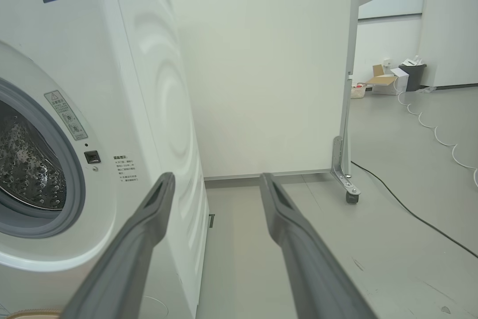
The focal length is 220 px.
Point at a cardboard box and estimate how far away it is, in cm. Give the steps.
Location: (383, 80)
Endpoints: (371, 78), (406, 84)
Size in pixels = √((406 - 371)² + (84 - 78)²) = 36 px
Actual size ≈ 36.4 cm
Distance = focal length · actual size / size in pixels = 220 · 36.4 / 36 = 222.4 cm
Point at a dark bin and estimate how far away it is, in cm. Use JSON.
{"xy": [414, 70], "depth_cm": 231.1}
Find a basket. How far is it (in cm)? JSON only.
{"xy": [359, 87], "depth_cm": 233.9}
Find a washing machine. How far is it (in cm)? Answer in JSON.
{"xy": [60, 129], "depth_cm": 33.6}
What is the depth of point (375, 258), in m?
0.608
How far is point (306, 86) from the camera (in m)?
0.751
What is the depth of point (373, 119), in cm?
167.6
